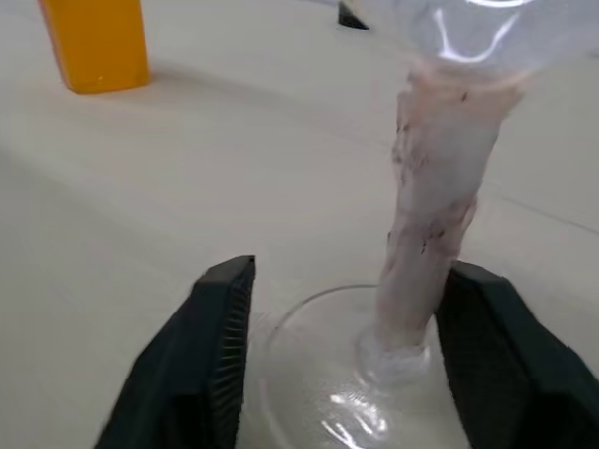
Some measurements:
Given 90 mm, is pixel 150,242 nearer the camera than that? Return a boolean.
False

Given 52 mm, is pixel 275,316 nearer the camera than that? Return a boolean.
False

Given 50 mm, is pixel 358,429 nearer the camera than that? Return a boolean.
False

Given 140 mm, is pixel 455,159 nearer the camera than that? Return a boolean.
True

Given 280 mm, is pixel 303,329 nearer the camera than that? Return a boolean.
True

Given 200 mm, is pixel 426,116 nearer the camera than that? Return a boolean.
True

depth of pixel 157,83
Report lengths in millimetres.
307 mm, roughly.

